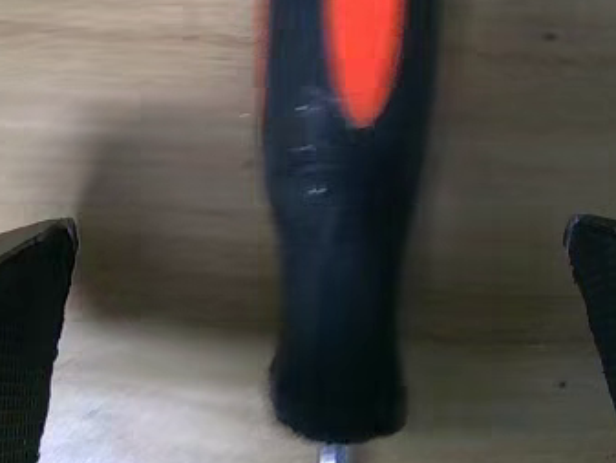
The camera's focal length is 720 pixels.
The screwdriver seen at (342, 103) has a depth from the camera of 3.7 inches.
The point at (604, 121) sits 4.5 inches from the camera.
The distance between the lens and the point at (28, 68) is 4.3 inches.
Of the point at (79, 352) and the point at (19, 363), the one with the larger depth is the point at (79, 352).
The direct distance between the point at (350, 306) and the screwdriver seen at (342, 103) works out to 1.1 inches.
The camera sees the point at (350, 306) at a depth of 3.8 inches.
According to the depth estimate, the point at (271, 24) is 4.0 inches from the camera.
